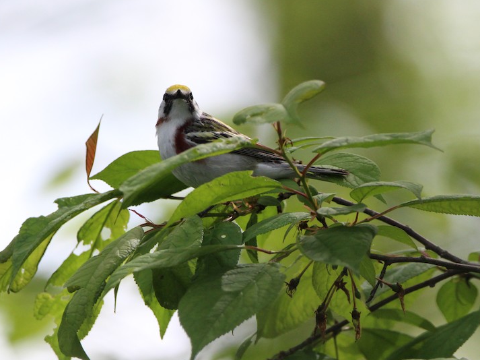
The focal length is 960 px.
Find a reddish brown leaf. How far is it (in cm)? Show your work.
Location: (91, 153)
Edge pixels: (89, 188), (101, 116)
Size in the image = √((101 − 89)² + (188 − 116)²) = 73 px
Real size ≈ 3.3 cm
Distance = focal length × real size / size in the image = 960 × 3.3 / 73 = 43.4 cm
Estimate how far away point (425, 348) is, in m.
0.436
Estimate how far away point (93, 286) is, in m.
0.370
